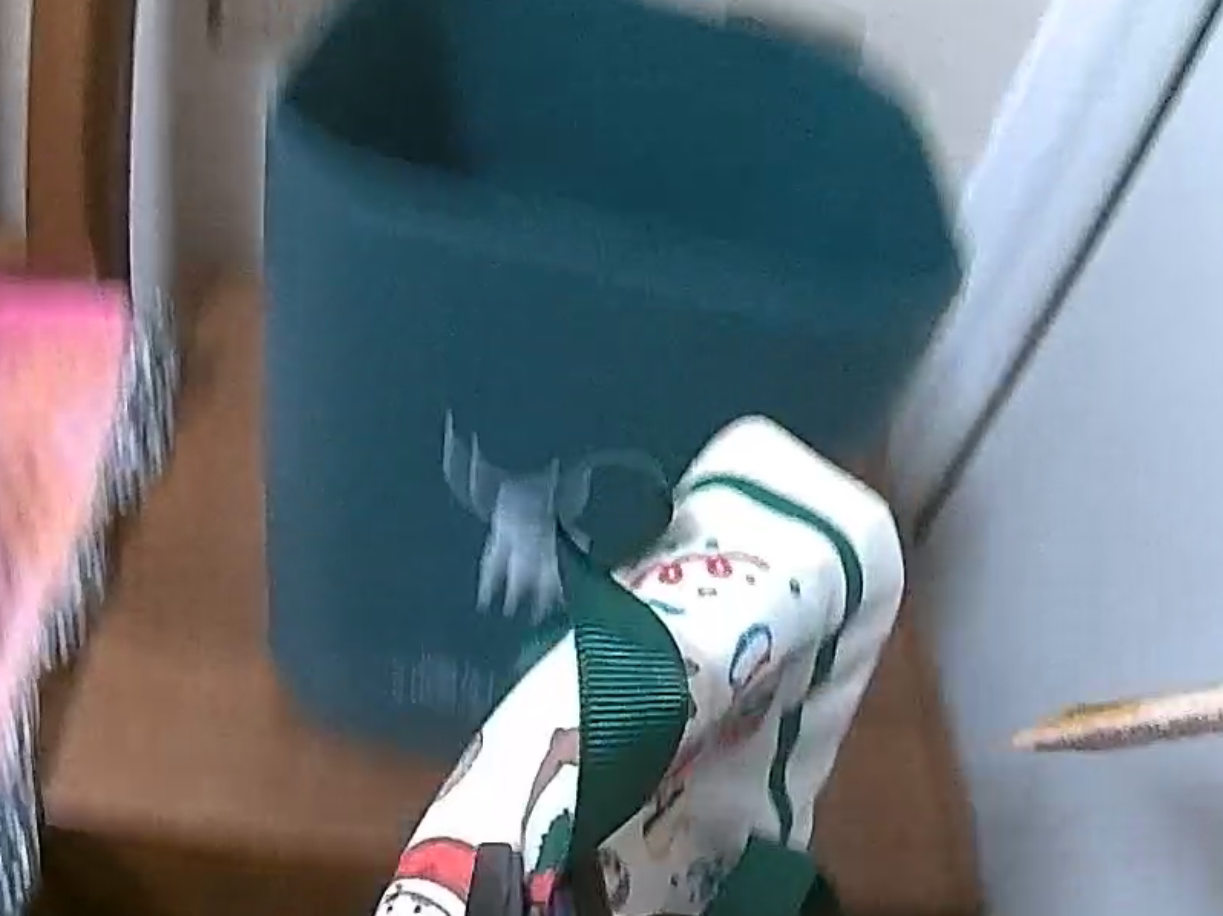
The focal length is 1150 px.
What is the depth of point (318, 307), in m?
0.302
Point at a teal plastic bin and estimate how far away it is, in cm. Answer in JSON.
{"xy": [593, 314], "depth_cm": 28.2}
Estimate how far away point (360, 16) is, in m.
0.354
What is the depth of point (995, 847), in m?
0.659
